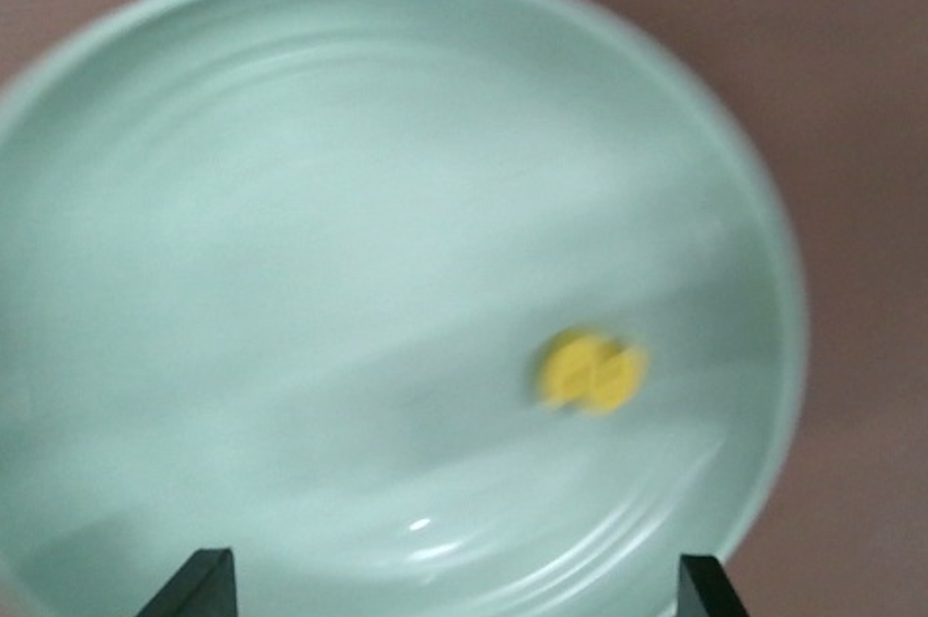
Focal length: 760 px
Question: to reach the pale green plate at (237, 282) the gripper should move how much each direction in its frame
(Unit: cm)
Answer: left by 5.4 centimeters, up by 6.1 centimeters and forward by 2.2 centimeters

